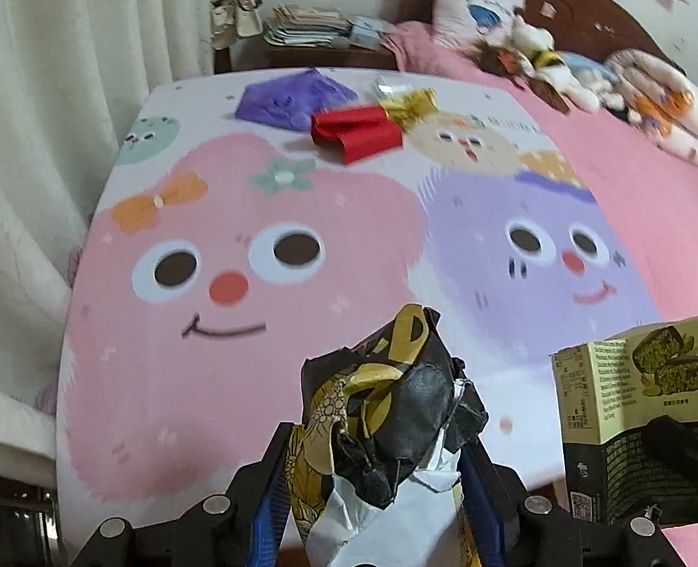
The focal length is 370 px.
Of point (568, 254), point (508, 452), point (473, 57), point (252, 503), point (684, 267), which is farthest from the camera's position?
point (473, 57)

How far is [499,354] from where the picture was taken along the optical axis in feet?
0.925

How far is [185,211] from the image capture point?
33.9 centimetres

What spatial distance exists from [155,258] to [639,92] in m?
2.064

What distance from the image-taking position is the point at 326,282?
11.93 inches

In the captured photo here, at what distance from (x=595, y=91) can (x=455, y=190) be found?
4.791 feet

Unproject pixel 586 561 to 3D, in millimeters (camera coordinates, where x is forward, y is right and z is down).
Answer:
(50, 51, 57)

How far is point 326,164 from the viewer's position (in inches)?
15.72

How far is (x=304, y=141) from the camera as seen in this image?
425mm

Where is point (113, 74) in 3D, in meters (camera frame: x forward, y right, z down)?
(0.434, -0.374, -0.351)

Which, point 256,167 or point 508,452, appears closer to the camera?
point 508,452

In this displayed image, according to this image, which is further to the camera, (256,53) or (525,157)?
(256,53)

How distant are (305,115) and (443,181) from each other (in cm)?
20.8

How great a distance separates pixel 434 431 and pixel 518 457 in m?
0.206

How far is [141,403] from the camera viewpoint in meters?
0.226

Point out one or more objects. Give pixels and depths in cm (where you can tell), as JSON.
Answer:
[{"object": "box", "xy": [641, 377]}, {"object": "red carton", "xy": [359, 129], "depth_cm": 41.8}, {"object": "purple bag", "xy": [294, 98], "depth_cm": 46.4}, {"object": "cartoon bedsheet", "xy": [239, 246], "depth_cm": 31.8}, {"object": "gold wrapper", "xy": [411, 105]}]

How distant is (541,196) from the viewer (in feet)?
1.393

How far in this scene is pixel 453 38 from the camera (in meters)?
1.140
